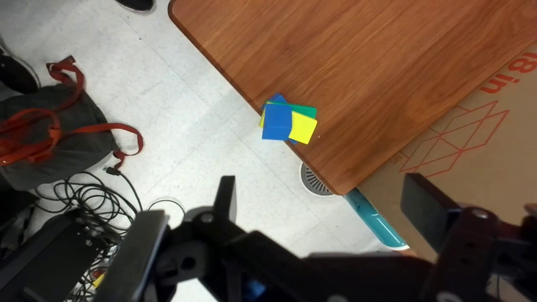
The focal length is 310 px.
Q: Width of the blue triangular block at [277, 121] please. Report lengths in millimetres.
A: about 30 mm
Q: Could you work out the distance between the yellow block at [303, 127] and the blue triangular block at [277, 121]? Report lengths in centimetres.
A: about 3.1 cm
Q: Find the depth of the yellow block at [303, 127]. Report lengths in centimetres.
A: about 33.9 cm
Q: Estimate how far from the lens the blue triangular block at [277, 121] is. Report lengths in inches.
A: about 13.0 in
